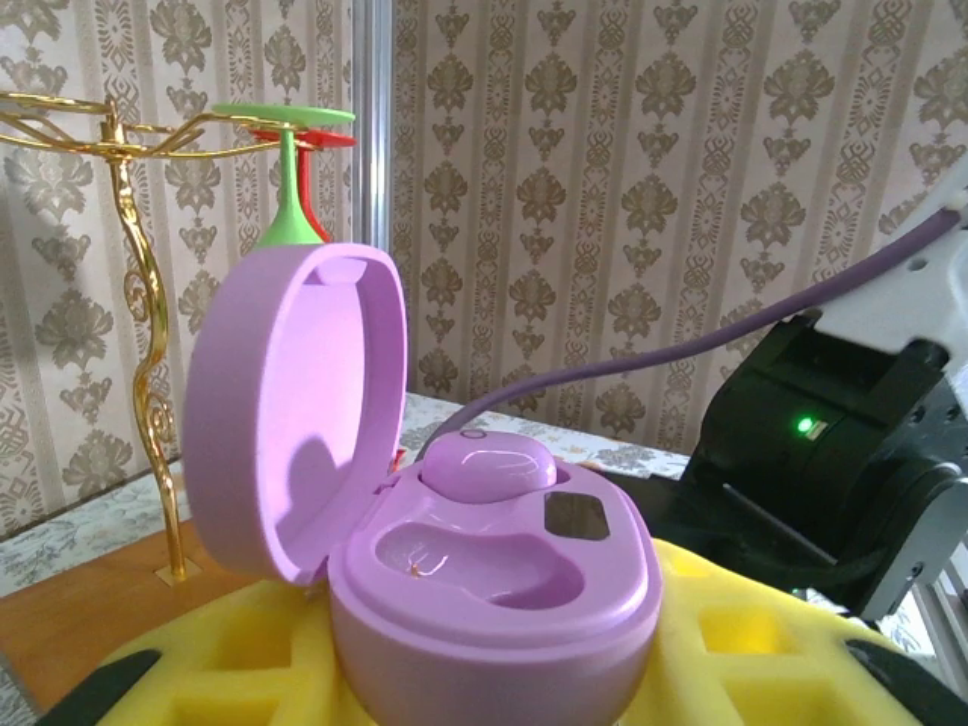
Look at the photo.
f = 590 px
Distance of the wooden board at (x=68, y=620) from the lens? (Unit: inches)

15

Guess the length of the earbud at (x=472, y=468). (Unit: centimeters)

2

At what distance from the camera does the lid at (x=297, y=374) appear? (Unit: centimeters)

8

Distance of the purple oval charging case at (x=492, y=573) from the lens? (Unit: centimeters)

7

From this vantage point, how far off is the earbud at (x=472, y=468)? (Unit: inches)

3

